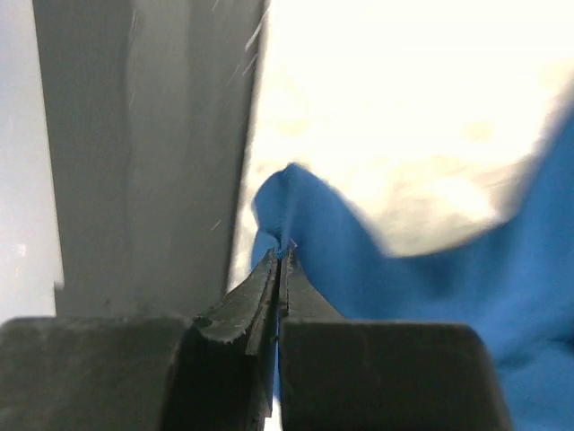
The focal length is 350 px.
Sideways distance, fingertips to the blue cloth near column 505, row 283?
That's 11.3 centimetres to the right.
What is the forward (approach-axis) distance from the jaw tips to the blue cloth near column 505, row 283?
Estimated 0.6 centimetres.
